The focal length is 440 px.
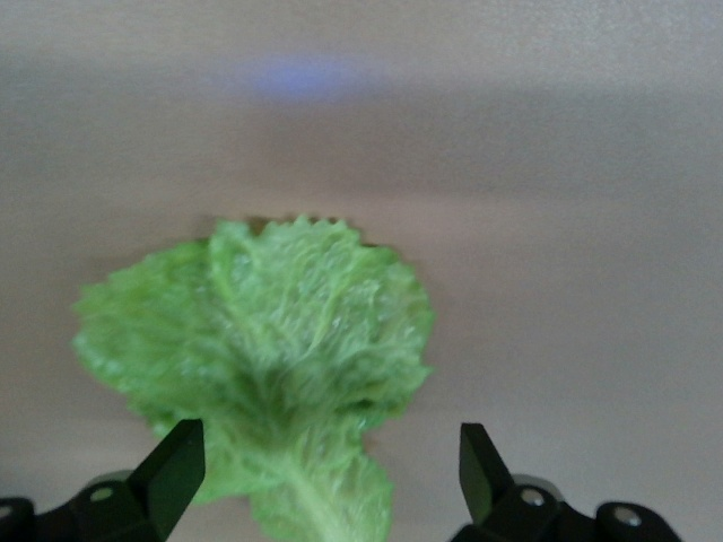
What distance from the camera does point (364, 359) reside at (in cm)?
15.1

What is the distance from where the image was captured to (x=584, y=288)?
16.4 cm

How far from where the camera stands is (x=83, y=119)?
4.84 inches

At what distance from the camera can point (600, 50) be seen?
0.417 feet

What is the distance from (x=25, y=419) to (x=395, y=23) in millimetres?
195

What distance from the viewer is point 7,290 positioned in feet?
0.472

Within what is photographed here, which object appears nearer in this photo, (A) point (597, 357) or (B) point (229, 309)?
(B) point (229, 309)

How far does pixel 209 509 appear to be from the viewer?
201 mm

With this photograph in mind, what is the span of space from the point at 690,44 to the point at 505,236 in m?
0.077

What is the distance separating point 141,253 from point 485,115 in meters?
0.118

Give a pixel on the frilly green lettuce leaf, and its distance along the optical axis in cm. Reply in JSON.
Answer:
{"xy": [266, 344], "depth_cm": 14.3}

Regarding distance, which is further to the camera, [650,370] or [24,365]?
[650,370]

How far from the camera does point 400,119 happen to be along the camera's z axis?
0.131m

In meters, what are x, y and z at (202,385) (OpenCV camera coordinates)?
(-0.053, 0.037, 0.142)

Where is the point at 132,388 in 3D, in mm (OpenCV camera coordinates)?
(-72, 36, 135)

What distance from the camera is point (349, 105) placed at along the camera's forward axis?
12.8cm

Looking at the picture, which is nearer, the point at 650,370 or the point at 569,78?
the point at 569,78

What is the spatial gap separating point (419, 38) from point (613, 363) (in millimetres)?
150
